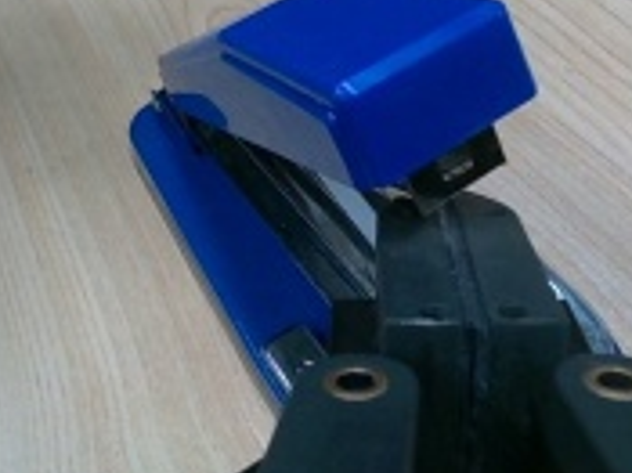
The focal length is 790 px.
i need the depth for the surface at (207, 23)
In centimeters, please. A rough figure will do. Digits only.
24
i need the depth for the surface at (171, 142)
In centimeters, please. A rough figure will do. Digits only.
19
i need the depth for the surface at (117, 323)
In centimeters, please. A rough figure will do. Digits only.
18
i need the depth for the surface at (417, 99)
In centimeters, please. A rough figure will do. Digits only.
8
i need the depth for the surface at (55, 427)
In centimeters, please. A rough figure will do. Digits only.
17
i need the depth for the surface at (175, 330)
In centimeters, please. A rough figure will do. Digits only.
18
